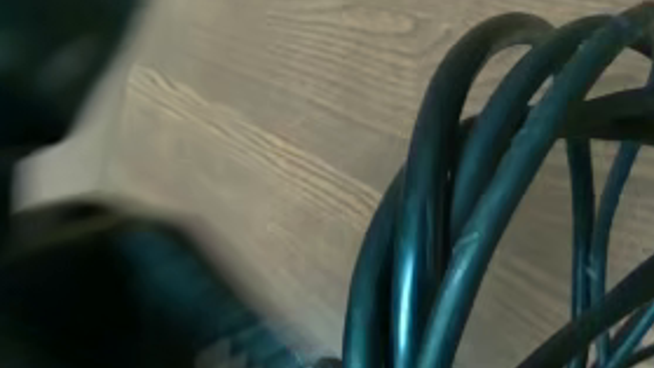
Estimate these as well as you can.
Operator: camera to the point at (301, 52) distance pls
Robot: 64.0 cm.
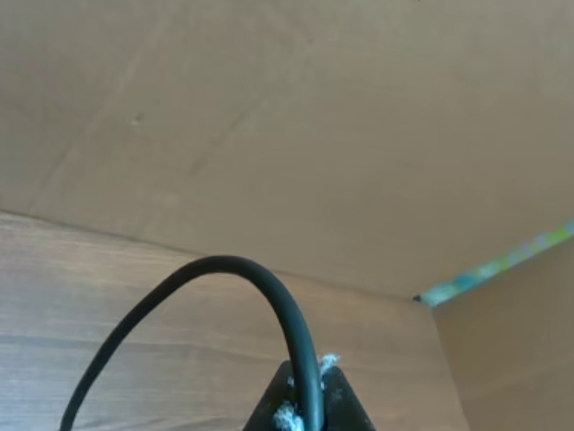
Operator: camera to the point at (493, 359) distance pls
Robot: 102.6 cm.
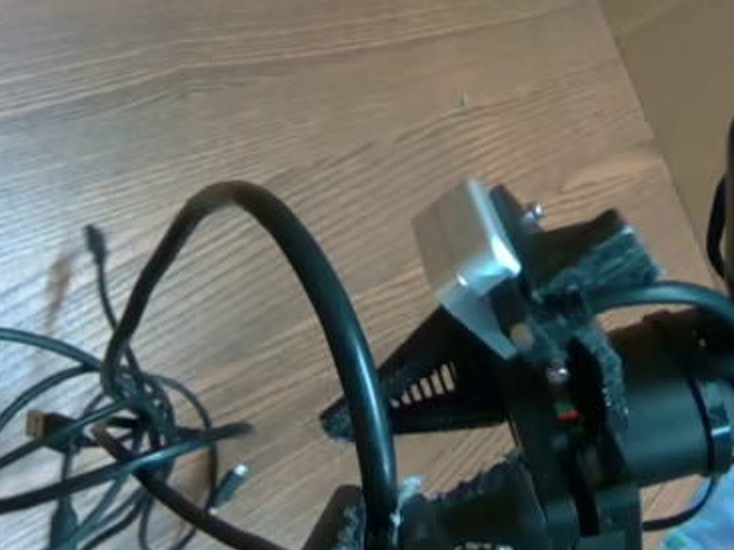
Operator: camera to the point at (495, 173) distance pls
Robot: 71.0 cm.
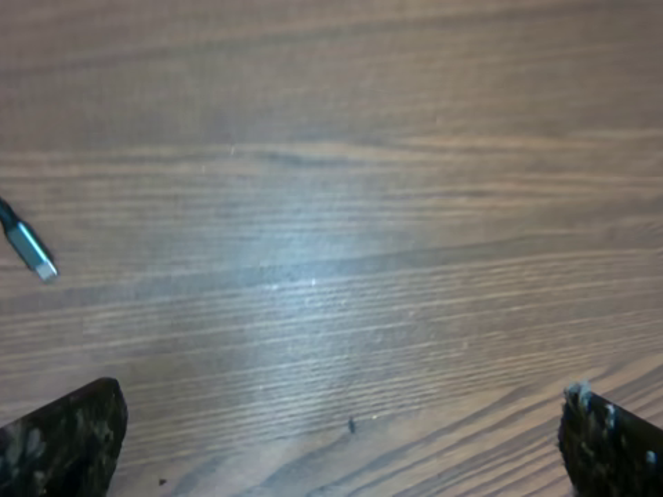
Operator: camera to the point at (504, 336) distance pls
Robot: 27.1 cm.
